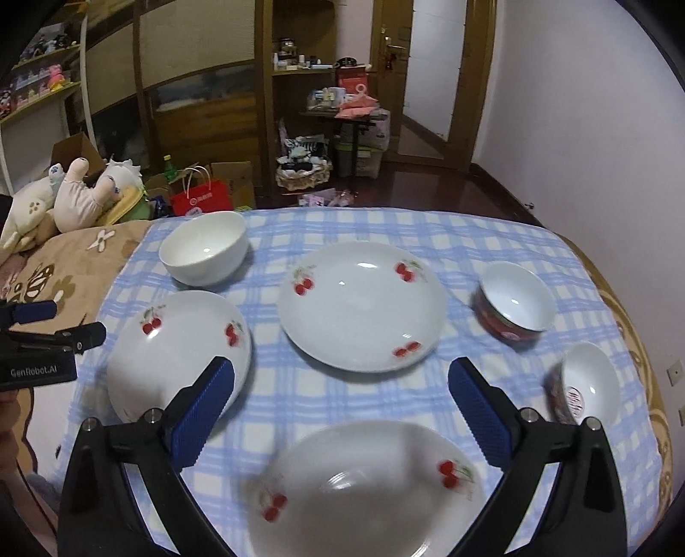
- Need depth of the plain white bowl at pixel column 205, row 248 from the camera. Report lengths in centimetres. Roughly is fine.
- 37 centimeters.
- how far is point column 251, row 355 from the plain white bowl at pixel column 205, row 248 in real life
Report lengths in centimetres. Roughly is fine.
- 21 centimeters.
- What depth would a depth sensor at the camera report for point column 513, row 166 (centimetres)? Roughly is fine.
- 139 centimeters.
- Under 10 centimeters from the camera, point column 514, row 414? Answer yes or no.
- Yes.
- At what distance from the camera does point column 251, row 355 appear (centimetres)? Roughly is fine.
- 26 centimeters.
